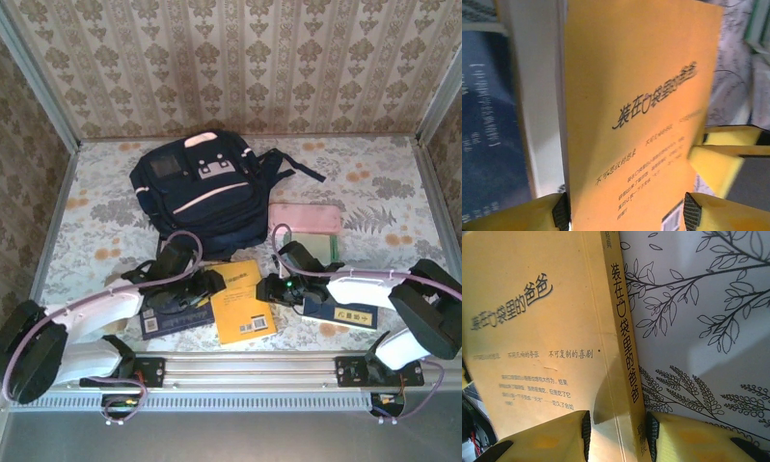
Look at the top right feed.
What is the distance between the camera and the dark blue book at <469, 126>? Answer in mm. 87 mm
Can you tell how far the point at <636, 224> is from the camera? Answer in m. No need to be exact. 0.14 m
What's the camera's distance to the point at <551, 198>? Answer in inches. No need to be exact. 3 in
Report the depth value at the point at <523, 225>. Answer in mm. 67 mm
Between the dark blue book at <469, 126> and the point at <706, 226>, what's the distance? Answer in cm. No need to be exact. 9 cm
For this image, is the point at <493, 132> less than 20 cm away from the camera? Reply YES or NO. YES
